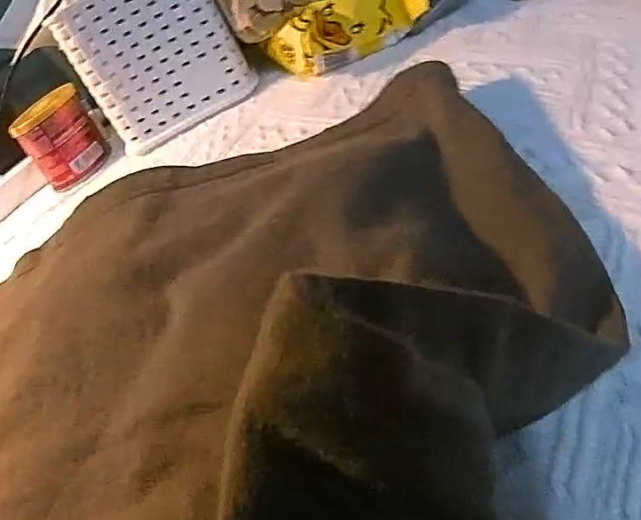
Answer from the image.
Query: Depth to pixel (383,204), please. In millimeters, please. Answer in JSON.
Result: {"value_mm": 182}
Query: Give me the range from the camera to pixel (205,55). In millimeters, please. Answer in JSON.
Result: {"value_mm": 319}
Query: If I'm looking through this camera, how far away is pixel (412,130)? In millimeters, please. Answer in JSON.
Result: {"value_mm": 213}
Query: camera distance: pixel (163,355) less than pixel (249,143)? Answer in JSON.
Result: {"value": true}
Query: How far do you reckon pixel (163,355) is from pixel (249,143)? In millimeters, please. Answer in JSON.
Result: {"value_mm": 152}
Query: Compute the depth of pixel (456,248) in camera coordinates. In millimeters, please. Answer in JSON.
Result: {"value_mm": 159}
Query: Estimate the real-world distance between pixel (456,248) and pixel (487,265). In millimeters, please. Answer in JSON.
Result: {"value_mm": 12}
